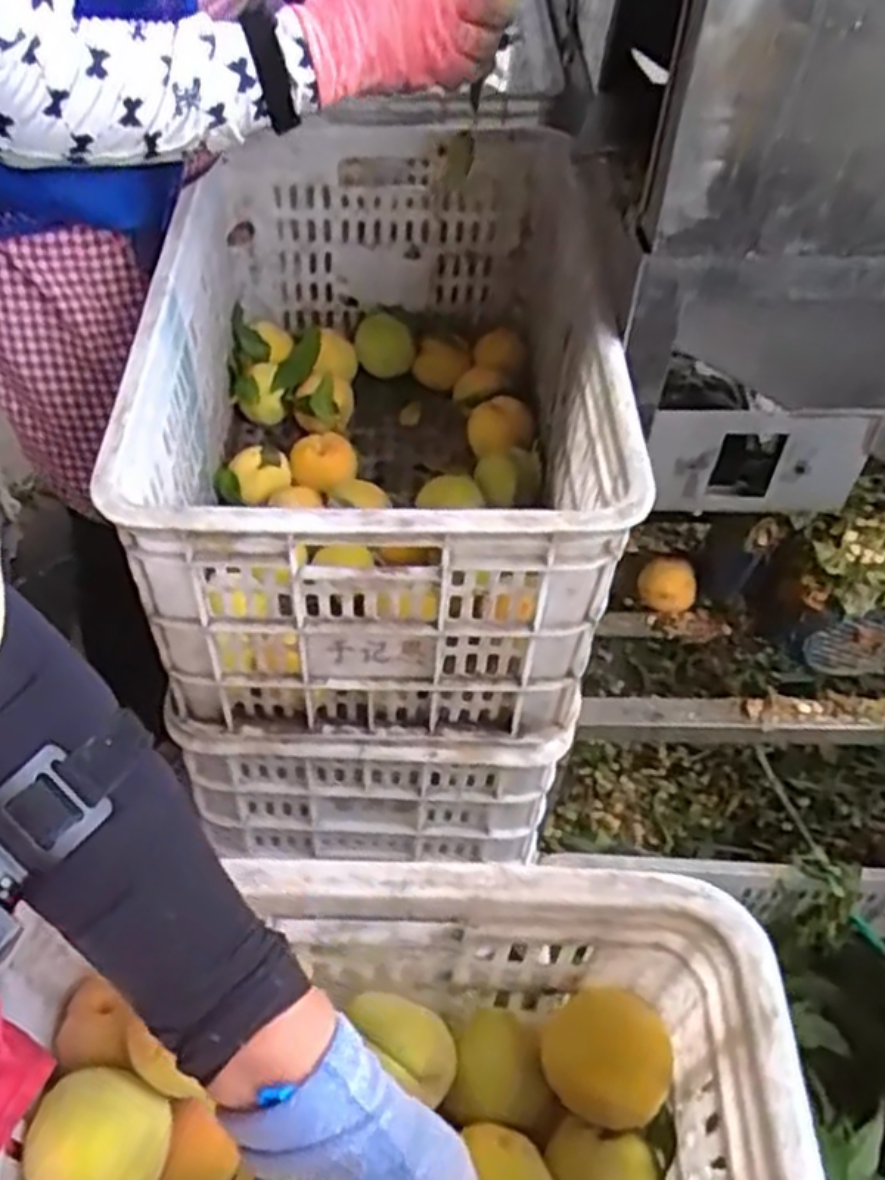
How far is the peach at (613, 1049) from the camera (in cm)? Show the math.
Endpoints: (605, 985), (605, 1129)
Real size ≈ 7.7 cm
Size in pixels = 1129 − 985 = 144 px
Focal length ≈ 960 px
Depth = focal length × real size ÷ size in pixels = 960 × 7.7 ÷ 144 = 51.3 cm
